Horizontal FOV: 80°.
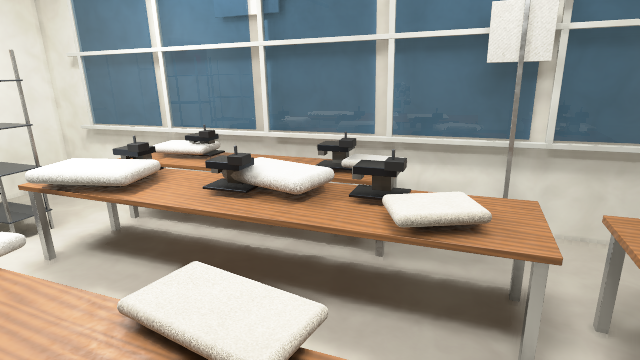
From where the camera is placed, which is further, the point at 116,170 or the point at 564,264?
the point at 564,264

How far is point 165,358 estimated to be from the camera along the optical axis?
123.1cm

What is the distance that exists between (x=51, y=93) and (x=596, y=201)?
7338 millimetres

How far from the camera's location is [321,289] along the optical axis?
301.8cm

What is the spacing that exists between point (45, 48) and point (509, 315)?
6.947 m

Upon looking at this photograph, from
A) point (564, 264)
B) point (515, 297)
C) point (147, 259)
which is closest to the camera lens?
point (515, 297)

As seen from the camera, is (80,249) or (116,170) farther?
(80,249)

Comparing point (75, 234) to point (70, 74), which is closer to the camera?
point (75, 234)

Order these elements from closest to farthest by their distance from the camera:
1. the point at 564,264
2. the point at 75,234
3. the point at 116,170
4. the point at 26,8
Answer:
1. the point at 116,170
2. the point at 564,264
3. the point at 75,234
4. the point at 26,8

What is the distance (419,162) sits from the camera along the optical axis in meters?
4.113

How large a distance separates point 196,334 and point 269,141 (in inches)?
145.05

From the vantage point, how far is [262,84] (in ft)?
14.511

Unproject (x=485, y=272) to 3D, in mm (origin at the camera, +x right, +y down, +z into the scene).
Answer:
(1394, 779, 3208)

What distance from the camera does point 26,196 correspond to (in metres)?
5.597

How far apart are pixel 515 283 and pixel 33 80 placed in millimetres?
6763

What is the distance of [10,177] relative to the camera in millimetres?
5489

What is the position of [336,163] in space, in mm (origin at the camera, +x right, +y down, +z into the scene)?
(161, -161, 3707)

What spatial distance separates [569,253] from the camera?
137.67 inches

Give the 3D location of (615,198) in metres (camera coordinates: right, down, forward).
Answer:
(2.735, 0.171, 3.526)

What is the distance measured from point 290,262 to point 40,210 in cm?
234.1

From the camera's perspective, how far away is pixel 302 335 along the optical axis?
1.194 m

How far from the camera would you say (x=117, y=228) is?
4.279 meters

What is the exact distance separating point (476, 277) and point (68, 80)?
6177mm
